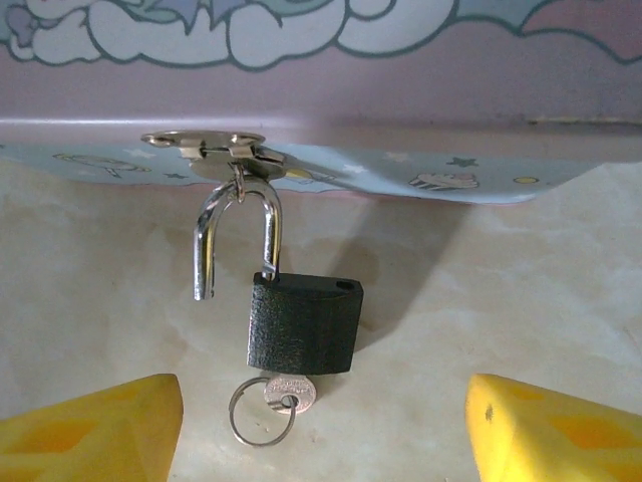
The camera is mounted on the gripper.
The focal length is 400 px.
Which side of the jaws is the polished silvery shackle at <205, 251> on in the picture, left or right? -> left
in the image, relative to the polished silvery shackle at <205, 251>, is the padlock at <303, 324> left or right? -> right
Down or up in the picture: which way must the polished silvery shackle at <205, 251> go to end up at the padlock at <303, 324>? -> down
If the goal is to move the gripper away from the key at <290, 392>, is the correct sideways direction left or right? -> right
Direction in the image for moving the polished silvery shackle at <205, 251> to the key at <290, 392>? Answer up or down. -> down
